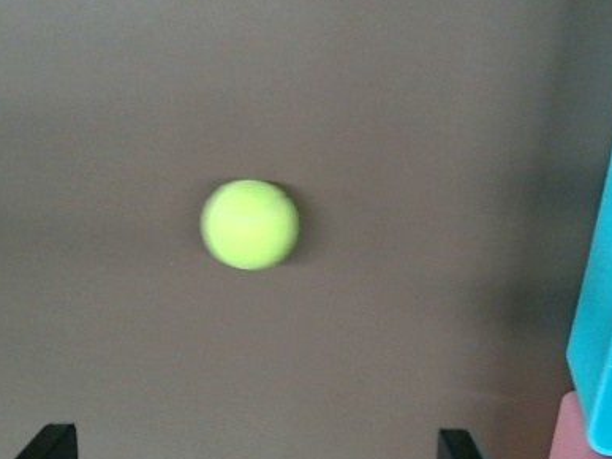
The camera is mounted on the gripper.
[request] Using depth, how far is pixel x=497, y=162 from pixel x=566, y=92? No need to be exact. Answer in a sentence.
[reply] In the real scene, pixel x=497, y=162 and pixel x=566, y=92 are separated by 68 millimetres, point to point.
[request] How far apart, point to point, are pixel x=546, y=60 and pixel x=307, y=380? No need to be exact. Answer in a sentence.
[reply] Between pixel x=546, y=60 and pixel x=307, y=380, the distance is 318 millimetres.
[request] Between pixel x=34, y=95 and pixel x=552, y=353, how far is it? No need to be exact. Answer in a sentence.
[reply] The vector from pixel x=552, y=353 to pixel x=34, y=95 has a length of 470 millimetres.
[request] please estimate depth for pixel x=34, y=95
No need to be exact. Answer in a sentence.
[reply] Looking through the camera, pixel x=34, y=95 is about 496 millimetres away.
